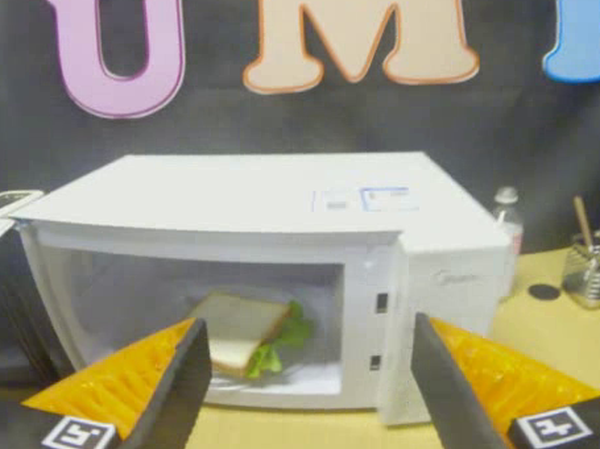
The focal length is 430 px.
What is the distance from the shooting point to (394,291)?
1.035ft

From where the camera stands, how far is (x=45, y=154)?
0.637 metres

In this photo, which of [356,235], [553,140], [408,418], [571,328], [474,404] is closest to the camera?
[474,404]

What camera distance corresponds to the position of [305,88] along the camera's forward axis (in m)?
0.594

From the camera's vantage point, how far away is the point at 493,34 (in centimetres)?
53.9

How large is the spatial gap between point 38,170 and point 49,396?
695 mm

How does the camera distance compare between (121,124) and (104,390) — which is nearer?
(104,390)

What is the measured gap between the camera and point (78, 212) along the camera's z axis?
33.6 cm

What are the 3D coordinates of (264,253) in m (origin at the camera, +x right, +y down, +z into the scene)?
(-0.026, 0.025, 0.314)

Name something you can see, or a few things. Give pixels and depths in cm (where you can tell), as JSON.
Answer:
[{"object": "sandwich", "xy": [251, 335], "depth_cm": 44.7}, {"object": "microwave oven", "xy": [263, 270]}]

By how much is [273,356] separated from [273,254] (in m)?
0.179

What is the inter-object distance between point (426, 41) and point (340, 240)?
1.411 feet

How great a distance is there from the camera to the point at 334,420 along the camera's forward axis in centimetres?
41.2

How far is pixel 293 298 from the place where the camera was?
0.558m

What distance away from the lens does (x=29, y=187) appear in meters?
0.649

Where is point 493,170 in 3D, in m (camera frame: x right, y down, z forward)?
(0.320, -0.091, 0.640)

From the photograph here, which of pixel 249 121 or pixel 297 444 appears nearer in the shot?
pixel 297 444

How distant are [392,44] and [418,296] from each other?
44.5cm
